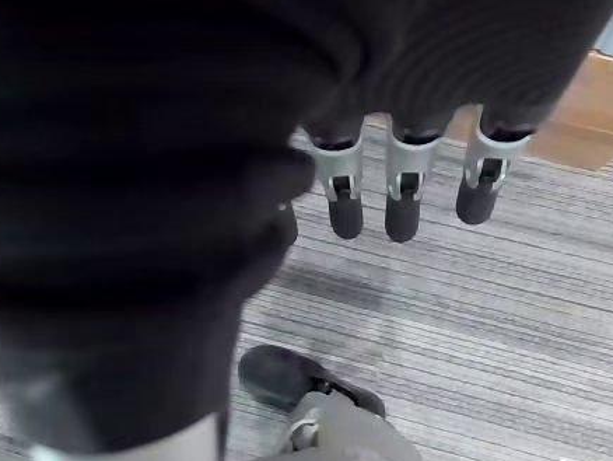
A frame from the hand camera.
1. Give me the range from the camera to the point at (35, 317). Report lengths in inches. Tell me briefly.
It's about 2.3 inches away.
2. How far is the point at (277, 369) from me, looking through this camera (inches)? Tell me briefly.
The camera is 19.3 inches from the point at (277, 369).
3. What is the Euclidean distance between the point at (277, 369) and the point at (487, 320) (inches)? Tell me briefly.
It comes to 9.9 inches.
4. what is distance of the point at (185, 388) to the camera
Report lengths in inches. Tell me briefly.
I'd estimate 2.6 inches.
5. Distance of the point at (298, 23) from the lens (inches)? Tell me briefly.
Approximately 2.4 inches.
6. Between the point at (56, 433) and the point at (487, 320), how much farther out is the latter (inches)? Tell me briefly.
The point at (487, 320) is 17.1 inches farther back.
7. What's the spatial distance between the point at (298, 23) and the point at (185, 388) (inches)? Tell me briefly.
I get 2.1 inches.
